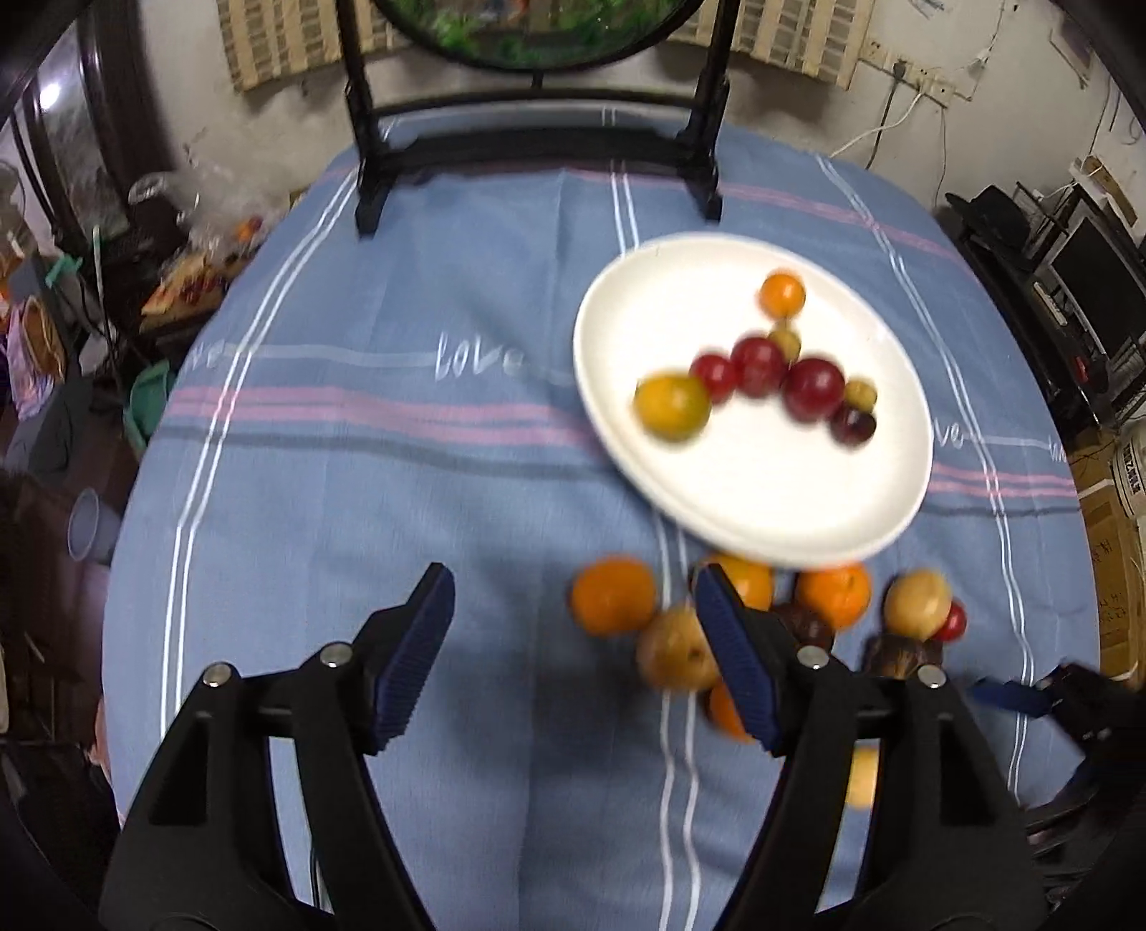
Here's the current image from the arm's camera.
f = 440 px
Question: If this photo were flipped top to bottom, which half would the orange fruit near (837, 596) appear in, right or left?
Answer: Right.

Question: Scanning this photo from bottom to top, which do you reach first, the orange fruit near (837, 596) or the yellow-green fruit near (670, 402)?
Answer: The orange fruit.

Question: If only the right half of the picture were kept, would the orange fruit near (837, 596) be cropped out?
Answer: No.

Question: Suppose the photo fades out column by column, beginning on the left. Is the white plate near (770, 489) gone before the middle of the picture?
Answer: No.

